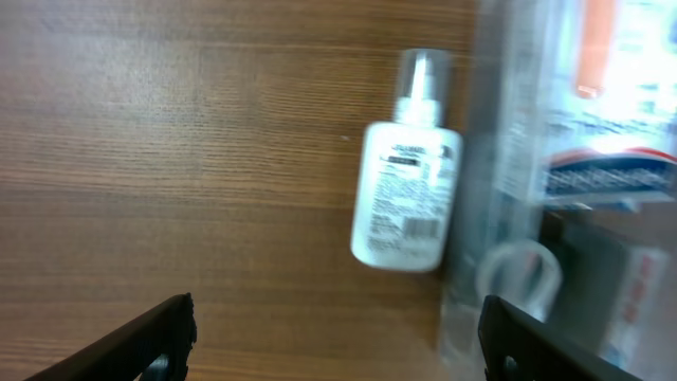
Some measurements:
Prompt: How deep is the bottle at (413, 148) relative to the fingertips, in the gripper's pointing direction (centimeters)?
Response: Around 13.3 centimeters

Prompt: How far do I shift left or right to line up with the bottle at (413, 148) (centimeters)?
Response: Right by 4.6 centimeters

